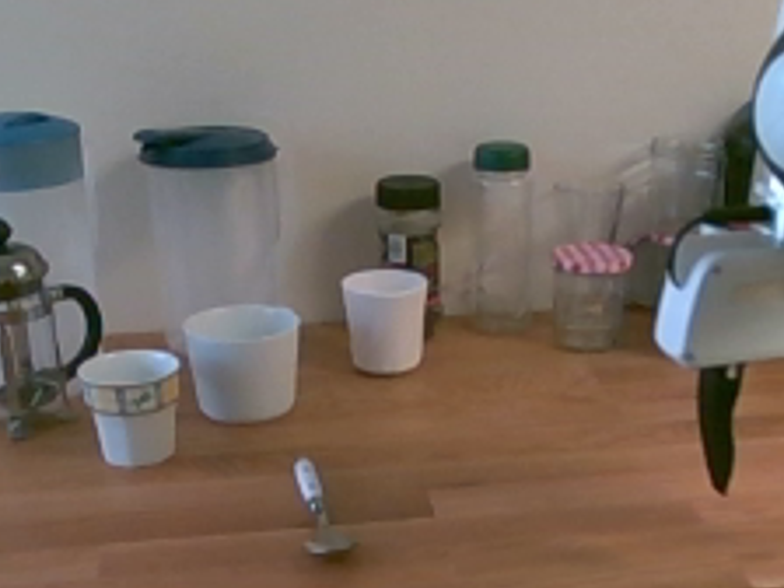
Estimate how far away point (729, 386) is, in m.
0.90
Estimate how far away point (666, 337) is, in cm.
86.4
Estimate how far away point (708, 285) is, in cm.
84.8
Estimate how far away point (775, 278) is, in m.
0.87
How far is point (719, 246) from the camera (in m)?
0.85
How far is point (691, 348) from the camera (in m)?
0.86
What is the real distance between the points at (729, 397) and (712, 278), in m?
0.09
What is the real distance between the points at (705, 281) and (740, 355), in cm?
6.0
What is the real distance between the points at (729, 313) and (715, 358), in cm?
3.0
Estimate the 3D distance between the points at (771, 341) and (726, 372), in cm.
3.4
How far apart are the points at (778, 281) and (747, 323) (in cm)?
3.2
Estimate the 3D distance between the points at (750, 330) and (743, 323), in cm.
0.8
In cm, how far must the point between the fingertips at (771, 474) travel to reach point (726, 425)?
6.9
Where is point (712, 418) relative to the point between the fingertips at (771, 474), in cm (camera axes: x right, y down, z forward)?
-4.9, -3.6, -4.7
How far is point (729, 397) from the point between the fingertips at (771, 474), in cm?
8.4
